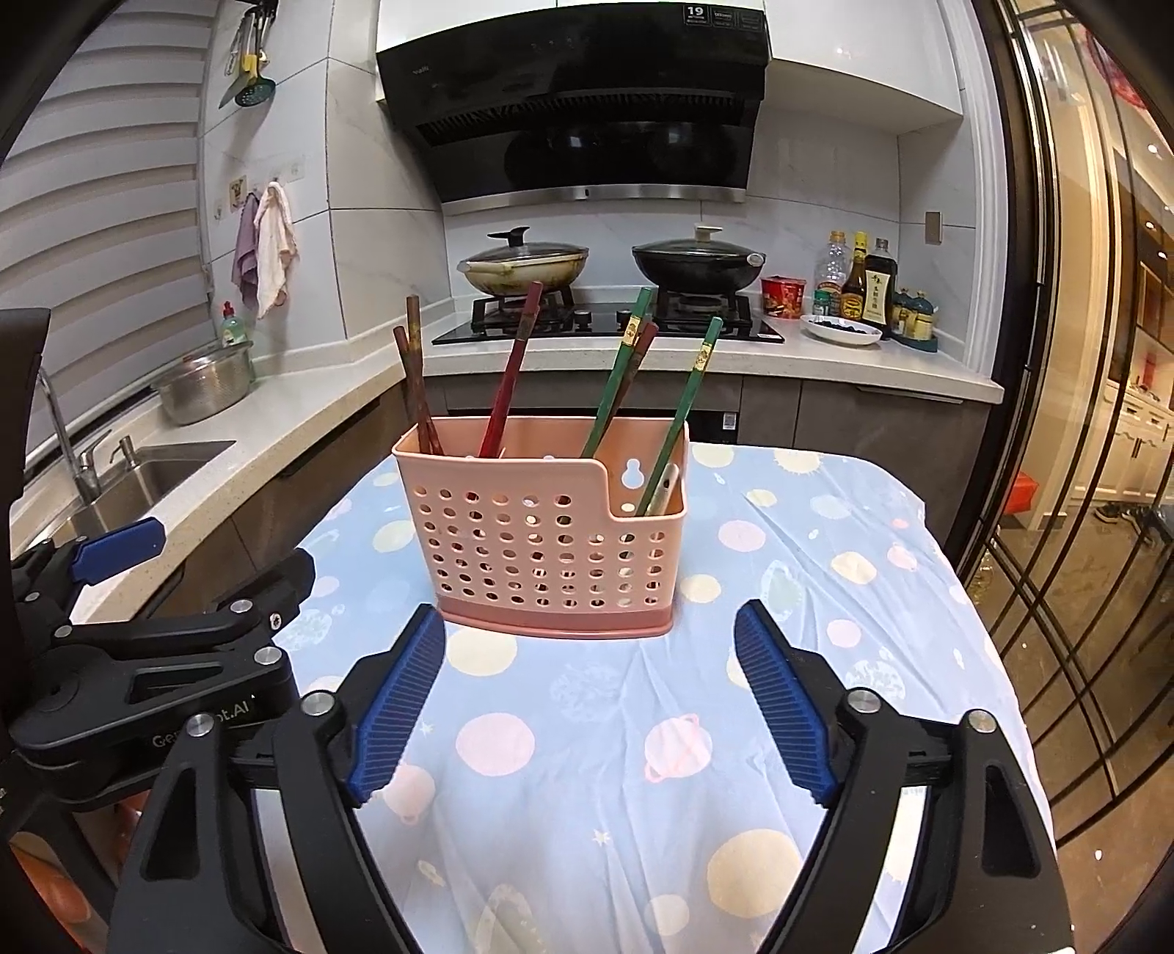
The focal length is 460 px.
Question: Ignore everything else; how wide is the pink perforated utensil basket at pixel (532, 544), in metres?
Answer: 0.179 metres

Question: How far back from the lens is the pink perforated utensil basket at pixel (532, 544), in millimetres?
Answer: 287 millimetres

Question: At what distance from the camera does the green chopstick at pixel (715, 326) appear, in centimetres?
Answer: 28.0 centimetres

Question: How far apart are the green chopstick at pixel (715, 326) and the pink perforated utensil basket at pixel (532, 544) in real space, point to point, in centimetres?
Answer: 18.7 centimetres

